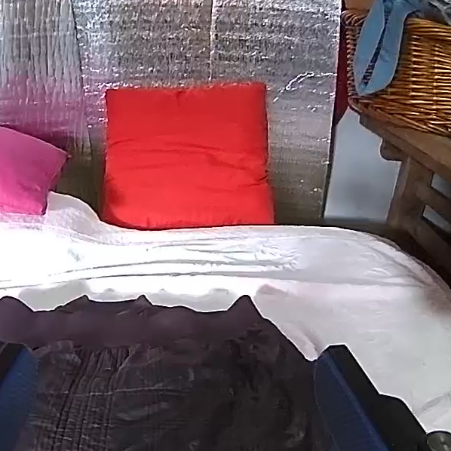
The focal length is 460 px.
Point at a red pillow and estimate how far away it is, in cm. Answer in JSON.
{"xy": [186, 157], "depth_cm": 110.7}
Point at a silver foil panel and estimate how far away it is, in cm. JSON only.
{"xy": [164, 32], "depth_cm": 114.4}
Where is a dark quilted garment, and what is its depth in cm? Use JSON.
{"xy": [156, 417], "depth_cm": 43.9}
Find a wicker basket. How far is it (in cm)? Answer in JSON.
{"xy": [427, 70], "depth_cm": 75.0}
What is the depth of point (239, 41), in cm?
114.4
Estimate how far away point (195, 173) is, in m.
1.09
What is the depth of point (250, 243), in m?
0.94
